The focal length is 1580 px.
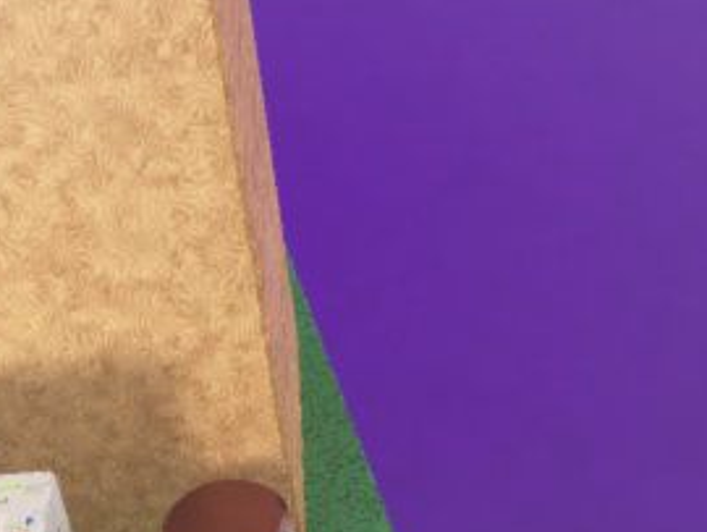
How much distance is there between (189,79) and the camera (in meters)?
0.771

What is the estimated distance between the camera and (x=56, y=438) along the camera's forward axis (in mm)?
907

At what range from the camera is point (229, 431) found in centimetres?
91.0

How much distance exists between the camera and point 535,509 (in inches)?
75.23

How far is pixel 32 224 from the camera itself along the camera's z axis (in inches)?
32.11

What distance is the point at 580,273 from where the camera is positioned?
89.30 inches
